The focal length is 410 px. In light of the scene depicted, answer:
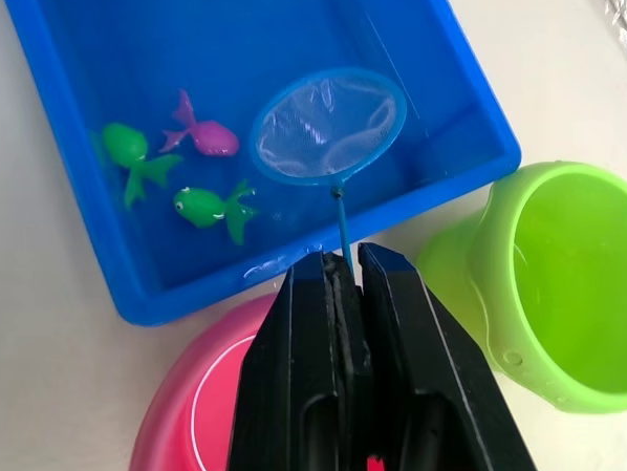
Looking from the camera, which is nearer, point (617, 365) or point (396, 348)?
point (396, 348)

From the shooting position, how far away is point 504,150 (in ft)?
0.662

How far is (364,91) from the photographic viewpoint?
8.05 inches

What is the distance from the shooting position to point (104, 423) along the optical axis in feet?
0.615

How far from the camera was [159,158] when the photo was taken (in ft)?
0.677

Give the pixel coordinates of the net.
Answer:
(328,123)

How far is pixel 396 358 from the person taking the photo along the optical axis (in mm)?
61

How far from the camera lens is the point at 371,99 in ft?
0.626

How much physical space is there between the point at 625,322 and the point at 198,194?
22.4 centimetres

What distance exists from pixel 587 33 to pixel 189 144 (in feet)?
1.136

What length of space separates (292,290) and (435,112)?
7.57 inches

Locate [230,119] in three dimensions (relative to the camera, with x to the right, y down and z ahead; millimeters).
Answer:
(-46, -64, 225)

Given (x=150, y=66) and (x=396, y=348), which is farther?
(x=150, y=66)

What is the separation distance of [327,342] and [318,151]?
13.7 centimetres

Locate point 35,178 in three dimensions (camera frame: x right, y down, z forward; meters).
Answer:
(-0.136, -0.028, 0.199)

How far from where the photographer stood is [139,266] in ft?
0.539

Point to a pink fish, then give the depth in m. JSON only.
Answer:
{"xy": [206, 136], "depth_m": 0.209}

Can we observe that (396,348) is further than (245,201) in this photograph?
No

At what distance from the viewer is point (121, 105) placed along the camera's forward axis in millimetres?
212
